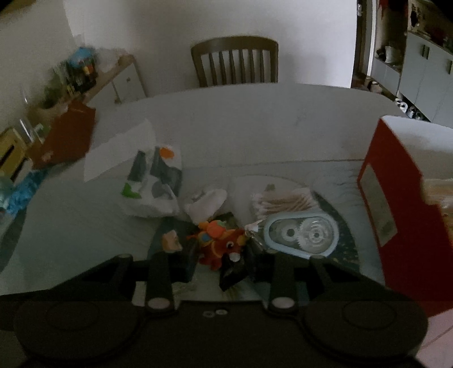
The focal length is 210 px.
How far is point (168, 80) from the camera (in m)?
1.069
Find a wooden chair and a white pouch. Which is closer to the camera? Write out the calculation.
Wooden chair: pixel (235, 45), depth ~ 87.7 cm
White pouch: pixel (207, 201), depth ~ 23.3 cm
Comparison: 23.3 < 87.7
Closer: white pouch
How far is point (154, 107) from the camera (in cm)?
46.9
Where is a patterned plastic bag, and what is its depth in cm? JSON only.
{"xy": [151, 184], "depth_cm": 23.8}
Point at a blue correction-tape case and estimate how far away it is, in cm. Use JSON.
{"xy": [301, 233], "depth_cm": 19.7}
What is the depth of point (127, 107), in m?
0.507
